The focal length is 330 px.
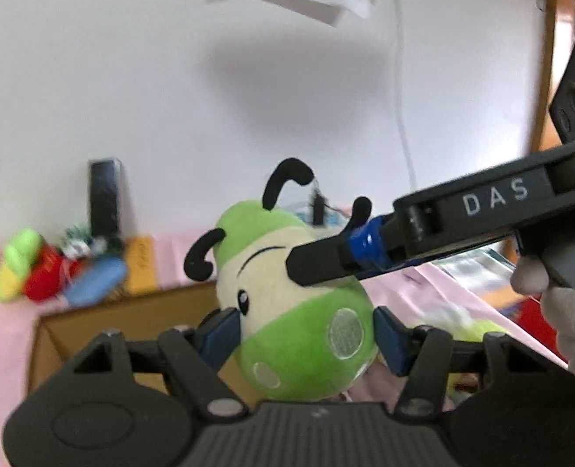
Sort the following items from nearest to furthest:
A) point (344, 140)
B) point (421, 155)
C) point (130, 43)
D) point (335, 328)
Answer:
point (335, 328)
point (130, 43)
point (344, 140)
point (421, 155)

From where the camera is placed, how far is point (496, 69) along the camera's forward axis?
97.6 cm

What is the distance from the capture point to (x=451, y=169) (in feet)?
3.50

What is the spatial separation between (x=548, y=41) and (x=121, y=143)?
1.68 m

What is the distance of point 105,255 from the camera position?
1.911 ft

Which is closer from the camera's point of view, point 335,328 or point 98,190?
point 335,328

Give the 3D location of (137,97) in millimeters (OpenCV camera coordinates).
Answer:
(-323, -284, 601)

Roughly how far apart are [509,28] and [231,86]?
117.2 centimetres

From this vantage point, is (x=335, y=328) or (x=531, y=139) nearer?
(x=335, y=328)

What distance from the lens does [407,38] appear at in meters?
0.79

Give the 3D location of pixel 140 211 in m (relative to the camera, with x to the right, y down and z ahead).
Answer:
(-0.340, -0.050, 0.701)

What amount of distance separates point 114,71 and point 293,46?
1.350ft

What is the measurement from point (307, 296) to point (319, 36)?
763 mm

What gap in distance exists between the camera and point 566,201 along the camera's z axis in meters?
0.07

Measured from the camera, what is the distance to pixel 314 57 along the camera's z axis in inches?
28.26

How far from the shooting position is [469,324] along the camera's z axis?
36.9cm

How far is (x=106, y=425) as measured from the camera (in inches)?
1.95

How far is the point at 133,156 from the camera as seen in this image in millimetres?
648

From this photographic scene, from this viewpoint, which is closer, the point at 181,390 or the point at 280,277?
the point at 181,390

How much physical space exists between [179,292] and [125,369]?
0.33 meters

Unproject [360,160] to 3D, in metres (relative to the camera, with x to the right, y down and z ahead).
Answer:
(0.202, -0.205, 0.893)

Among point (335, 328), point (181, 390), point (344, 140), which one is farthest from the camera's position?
point (344, 140)

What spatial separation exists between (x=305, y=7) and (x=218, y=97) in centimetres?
30.6
